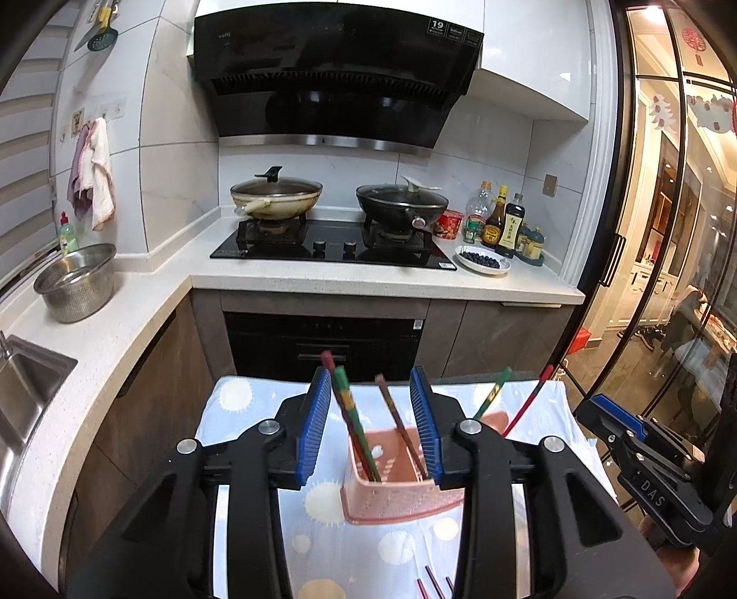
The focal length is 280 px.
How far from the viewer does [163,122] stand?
1.749 ft

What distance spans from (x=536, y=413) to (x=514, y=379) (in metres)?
0.097

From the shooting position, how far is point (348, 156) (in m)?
1.087

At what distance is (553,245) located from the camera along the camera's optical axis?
1.015 meters

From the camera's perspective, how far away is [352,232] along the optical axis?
1038 millimetres

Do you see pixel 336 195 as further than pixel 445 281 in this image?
Yes

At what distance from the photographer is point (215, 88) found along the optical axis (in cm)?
67.5

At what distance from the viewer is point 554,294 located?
825 millimetres

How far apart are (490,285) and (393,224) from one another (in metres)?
0.365

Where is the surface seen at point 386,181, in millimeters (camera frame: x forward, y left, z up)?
(1160, -77, 513)

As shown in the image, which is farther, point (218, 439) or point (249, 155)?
point (249, 155)

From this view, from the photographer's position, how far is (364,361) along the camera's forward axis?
0.888 m

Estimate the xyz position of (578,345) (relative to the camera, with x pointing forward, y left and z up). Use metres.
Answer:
(1.215, -1.132, -0.252)

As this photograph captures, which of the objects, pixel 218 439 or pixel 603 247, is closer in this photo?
pixel 218 439

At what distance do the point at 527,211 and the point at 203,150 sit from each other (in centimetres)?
146.6

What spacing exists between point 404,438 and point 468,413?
9.46 inches

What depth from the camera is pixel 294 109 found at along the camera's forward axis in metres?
0.852
